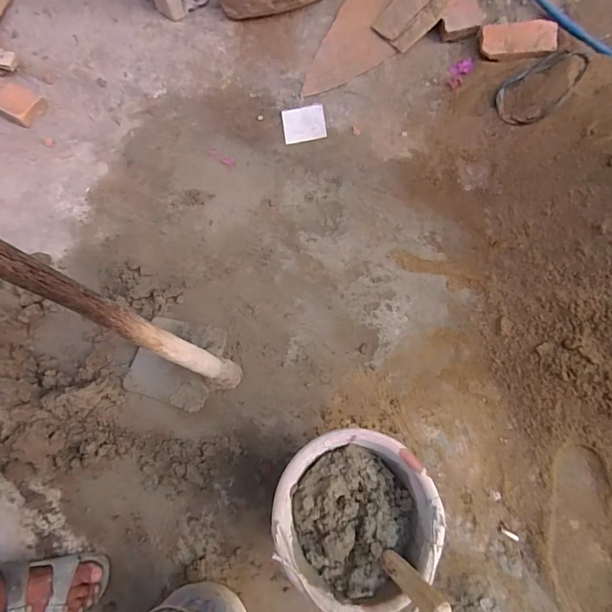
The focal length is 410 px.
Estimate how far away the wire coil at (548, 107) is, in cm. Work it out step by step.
Edges: (497, 114), (590, 60)
Real size ≈ 24.3 cm
Apparent size = √((590 - 497)² + (114 - 60)²) = 108 px
Depth = focal length · real size / apparent size = 410 · 24.3 / 108 = 92.2 cm
